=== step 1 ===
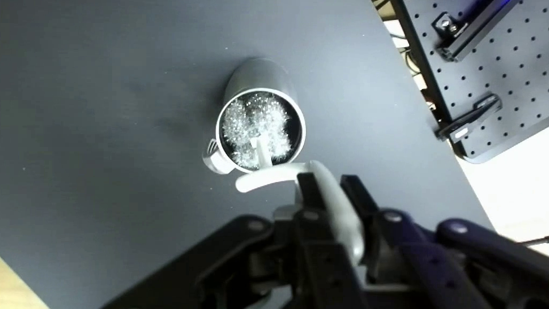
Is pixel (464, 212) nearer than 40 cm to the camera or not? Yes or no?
no
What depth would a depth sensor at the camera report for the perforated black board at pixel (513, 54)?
The depth is 62.4 cm.
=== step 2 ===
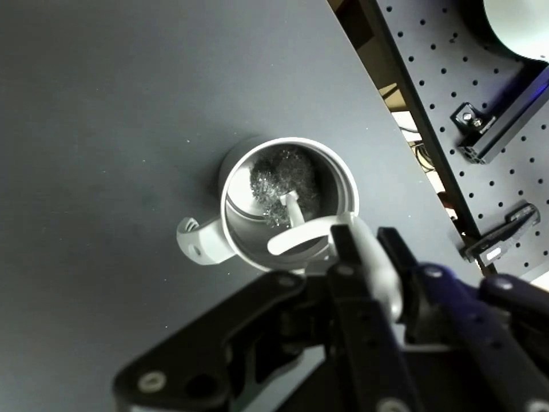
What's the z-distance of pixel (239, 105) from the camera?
46.7 cm from the camera.
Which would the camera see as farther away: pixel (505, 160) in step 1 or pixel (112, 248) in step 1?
Pixel (505, 160) in step 1 lies farther out.
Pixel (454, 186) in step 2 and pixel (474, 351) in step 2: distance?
46.8 cm or so.
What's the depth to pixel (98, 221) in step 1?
About 61.0 cm from the camera.
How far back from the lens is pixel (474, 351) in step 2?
Pixel (474, 351) in step 2 sits about 8.5 cm away.
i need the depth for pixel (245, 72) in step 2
Its depth is about 46.3 cm.
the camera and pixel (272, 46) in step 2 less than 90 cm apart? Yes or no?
yes
